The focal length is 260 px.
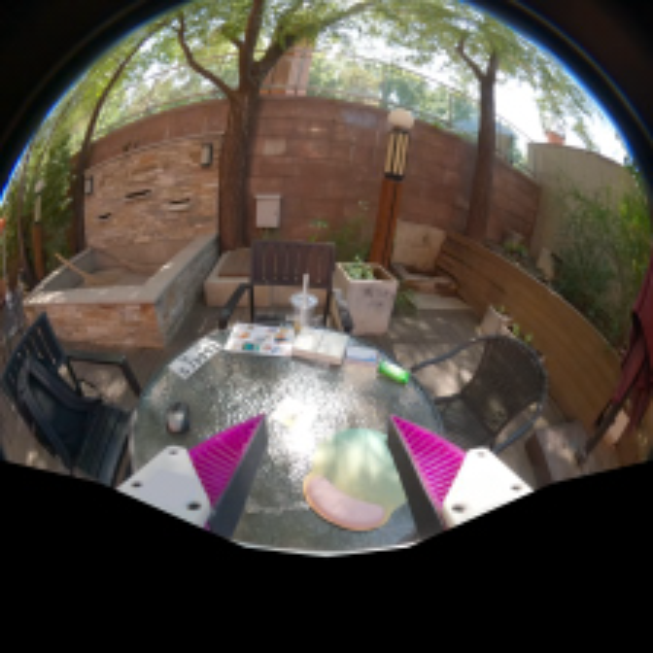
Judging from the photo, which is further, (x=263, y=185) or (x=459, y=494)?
(x=263, y=185)

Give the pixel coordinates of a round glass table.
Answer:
[292, 395]

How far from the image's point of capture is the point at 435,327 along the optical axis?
2.475 meters

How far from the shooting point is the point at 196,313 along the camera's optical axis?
217.7 cm

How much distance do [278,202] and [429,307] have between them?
90.54 inches

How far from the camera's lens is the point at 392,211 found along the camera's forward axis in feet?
7.133

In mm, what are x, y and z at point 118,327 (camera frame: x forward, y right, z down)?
(1539, -1698, 19)

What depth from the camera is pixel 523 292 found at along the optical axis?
81.09 inches

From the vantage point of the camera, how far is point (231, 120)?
2090 mm

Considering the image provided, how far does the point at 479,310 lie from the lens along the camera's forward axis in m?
2.798

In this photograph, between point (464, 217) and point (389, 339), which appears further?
point (464, 217)

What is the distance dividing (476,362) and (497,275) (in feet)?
3.866

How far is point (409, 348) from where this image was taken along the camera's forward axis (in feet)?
6.984

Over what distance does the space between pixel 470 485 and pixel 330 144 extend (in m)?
3.621

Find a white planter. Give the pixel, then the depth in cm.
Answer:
[365,295], 199.1 cm

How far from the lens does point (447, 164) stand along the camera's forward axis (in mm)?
2952

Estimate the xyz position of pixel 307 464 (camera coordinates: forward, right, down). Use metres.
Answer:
(0.464, -0.040, 0.283)

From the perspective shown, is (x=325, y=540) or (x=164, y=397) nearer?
(x=325, y=540)

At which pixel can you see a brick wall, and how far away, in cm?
(249, 161), 273.0 cm

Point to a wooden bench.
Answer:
(540,307)

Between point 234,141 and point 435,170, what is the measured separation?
2807 millimetres
